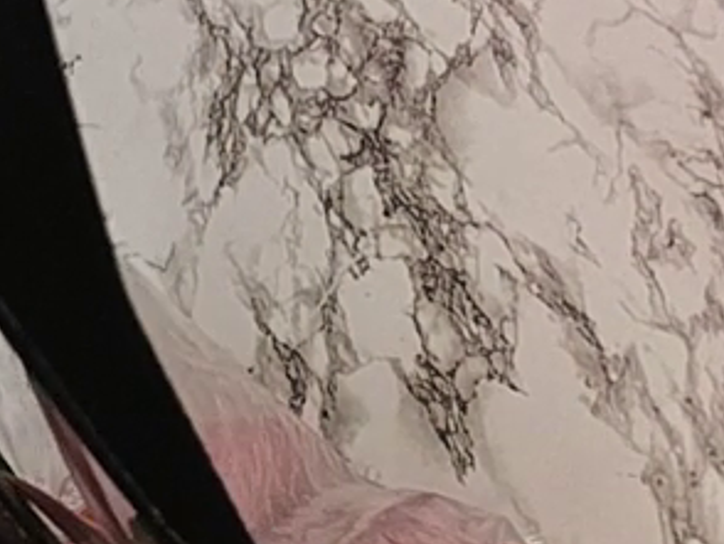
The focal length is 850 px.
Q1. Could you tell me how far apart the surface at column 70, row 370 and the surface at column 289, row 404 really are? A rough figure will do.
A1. 15 in

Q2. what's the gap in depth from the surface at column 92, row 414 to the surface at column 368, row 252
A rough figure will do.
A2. 16 in

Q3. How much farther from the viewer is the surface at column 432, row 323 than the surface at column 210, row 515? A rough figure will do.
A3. 15 in

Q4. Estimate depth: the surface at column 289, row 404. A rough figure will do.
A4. 17 in

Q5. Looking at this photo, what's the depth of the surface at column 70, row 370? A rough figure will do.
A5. 2 in

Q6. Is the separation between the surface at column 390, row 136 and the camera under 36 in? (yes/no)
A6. yes

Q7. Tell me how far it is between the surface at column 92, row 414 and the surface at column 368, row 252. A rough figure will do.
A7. 16 in

